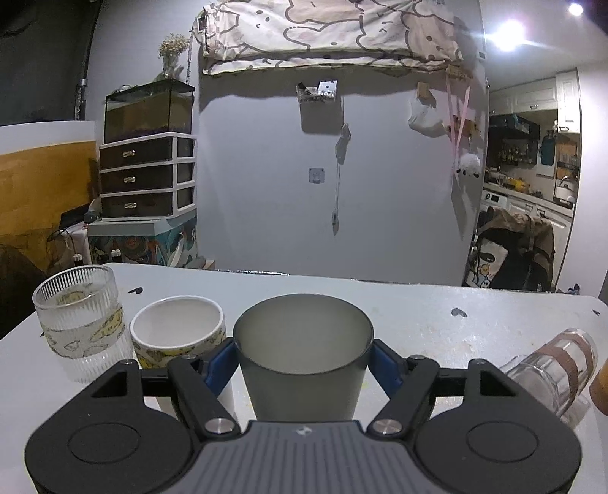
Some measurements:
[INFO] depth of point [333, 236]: 1.05 m.
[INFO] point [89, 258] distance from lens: 0.80 m.
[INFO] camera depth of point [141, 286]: 0.41 m.
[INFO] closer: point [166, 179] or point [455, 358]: Point [455, 358].
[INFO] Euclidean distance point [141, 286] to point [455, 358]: 0.46 m.
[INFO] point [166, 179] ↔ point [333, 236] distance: 0.62 m.
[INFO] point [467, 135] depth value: 0.81 m.
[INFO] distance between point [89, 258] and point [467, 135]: 1.43 m.
